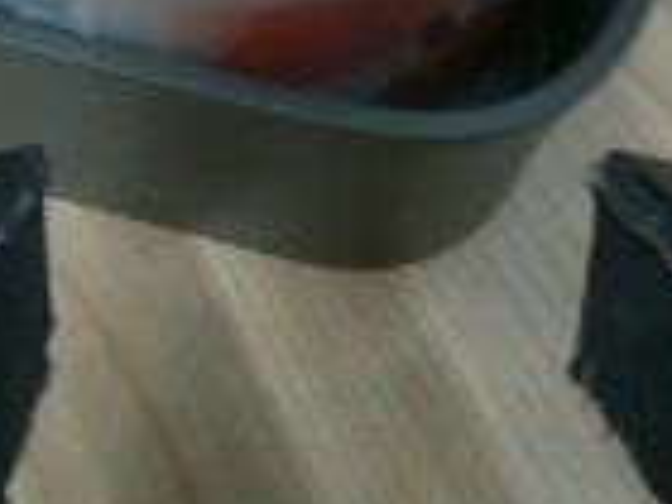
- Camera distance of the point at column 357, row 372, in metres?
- about 0.131 m
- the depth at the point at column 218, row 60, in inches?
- about 3.9 in
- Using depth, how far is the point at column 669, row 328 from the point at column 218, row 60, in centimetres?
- about 4.6 cm
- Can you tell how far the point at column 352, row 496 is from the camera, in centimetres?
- about 12.6 cm
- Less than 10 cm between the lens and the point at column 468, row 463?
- no
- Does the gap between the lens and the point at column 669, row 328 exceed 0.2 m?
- no
